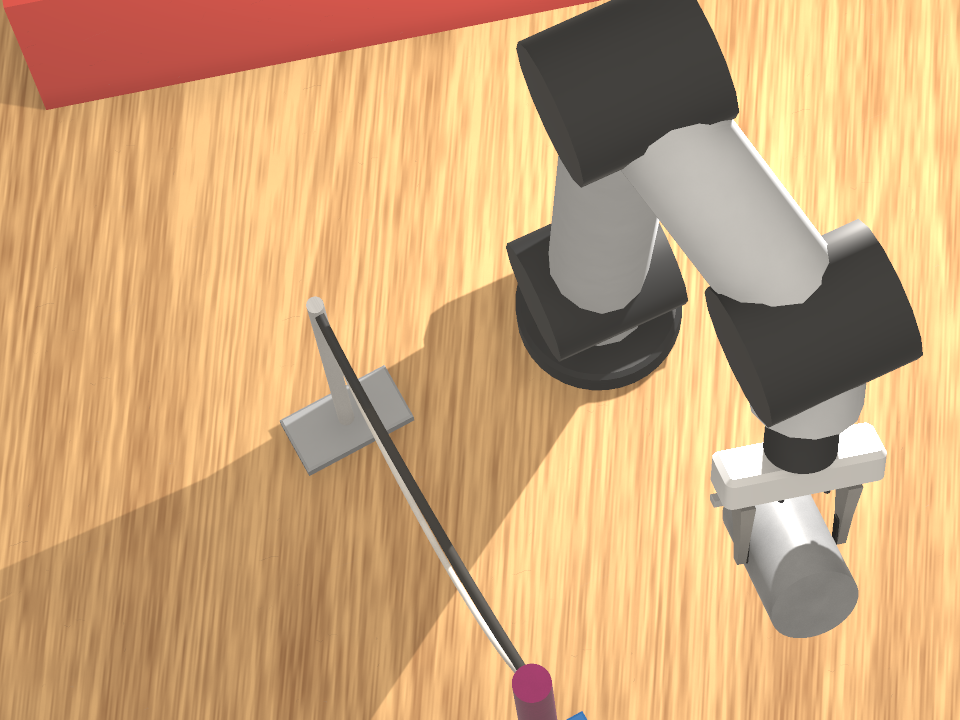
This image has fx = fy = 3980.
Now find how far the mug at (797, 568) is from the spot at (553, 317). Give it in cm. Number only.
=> 43
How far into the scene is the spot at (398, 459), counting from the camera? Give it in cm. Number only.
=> 296
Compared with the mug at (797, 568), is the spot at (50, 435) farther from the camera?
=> Yes
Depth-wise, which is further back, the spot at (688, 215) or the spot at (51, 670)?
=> spot at (51, 670)
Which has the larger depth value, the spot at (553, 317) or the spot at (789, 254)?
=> spot at (553, 317)
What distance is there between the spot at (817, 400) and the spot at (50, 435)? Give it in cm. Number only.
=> 84
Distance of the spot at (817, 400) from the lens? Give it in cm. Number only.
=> 265
